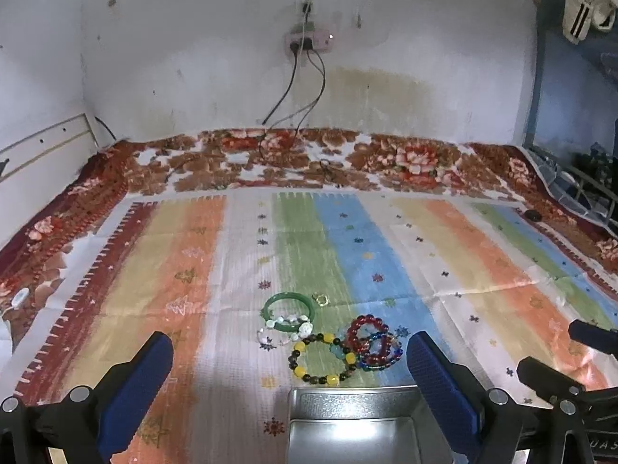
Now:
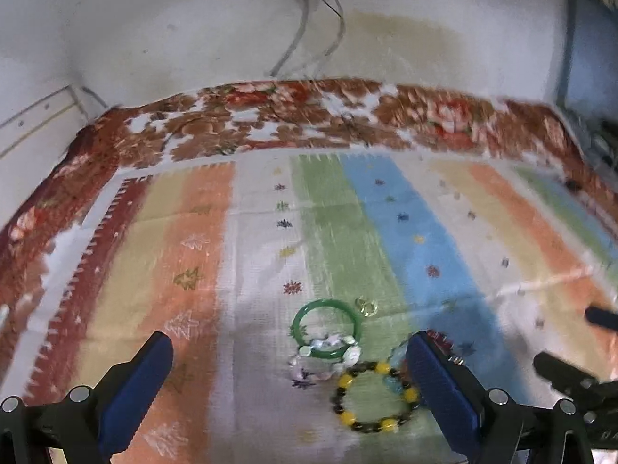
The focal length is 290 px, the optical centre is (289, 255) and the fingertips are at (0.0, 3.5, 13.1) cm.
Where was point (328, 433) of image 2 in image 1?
[284, 381]
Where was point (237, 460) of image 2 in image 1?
[214, 395]
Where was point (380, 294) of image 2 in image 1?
[332, 291]
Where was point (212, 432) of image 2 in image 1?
[197, 374]
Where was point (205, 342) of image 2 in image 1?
[196, 317]
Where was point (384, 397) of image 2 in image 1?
[329, 359]
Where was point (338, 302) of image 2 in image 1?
[299, 295]
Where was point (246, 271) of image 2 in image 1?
[231, 272]
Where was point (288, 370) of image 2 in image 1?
[257, 336]
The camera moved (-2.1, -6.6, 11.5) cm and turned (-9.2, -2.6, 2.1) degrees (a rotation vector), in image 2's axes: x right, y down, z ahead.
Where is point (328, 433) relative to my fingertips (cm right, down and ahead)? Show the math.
Match in image 1: (284, 381)
Lens distortion: too large to triangulate
Depth by eye ≈ 22.4 cm
Right of the camera ≈ 3.5 cm
Down from the camera ≈ 16.0 cm
From the fingertips = (right, down, depth) − fingertips = (3.5, 16.0, 22.4) − (0.0, 3.5, 13.1) = (3.5, 12.5, 9.3) cm
Between the fingers? no
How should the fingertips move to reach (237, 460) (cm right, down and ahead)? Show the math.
Match in image 1: (214, 395)
Lens distortion: too large to triangulate
Depth by eye ≈ 20.1 cm
Right of the camera ≈ -4.4 cm
Down from the camera ≈ 17.7 cm
From the fingertips = (right, down, depth) − fingertips = (-4.4, 17.7, 20.1) − (0.0, 3.5, 13.1) = (-4.4, 14.2, 7.0) cm
Between the fingers? no
